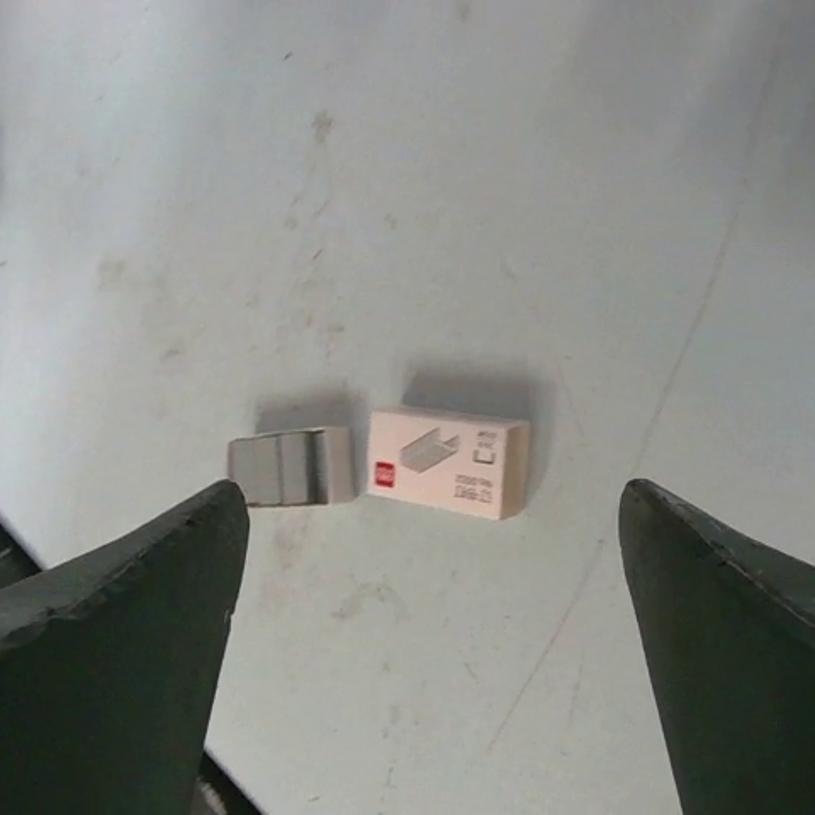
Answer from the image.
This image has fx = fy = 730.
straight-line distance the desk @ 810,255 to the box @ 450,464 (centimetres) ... 12.0
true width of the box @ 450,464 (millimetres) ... 32
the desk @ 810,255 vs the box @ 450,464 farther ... box
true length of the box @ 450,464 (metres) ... 0.057
